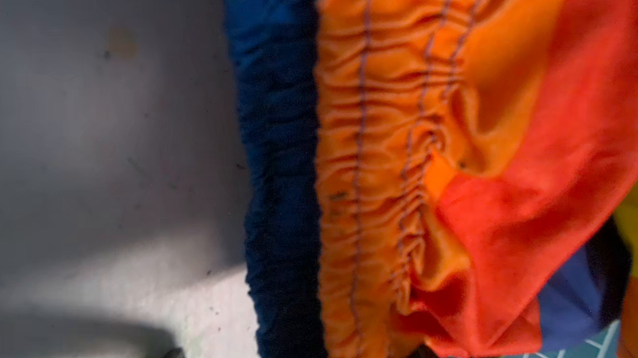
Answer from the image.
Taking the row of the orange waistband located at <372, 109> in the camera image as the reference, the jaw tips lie below it.
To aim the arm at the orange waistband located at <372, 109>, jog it 15 mm right and 69 mm up.
